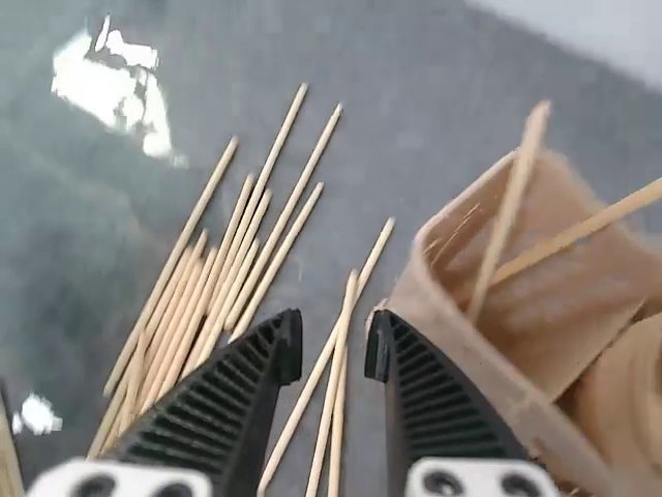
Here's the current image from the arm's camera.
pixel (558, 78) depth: 39.9 cm.
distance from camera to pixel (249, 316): 30.6 cm.
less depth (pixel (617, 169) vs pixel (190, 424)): Pixel (190, 424).
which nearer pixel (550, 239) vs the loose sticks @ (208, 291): Pixel (550, 239).
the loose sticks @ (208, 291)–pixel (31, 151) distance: 17.4 cm.
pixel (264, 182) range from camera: 34.1 cm.
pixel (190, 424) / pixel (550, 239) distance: 16.9 cm.
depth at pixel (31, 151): 34.3 cm.
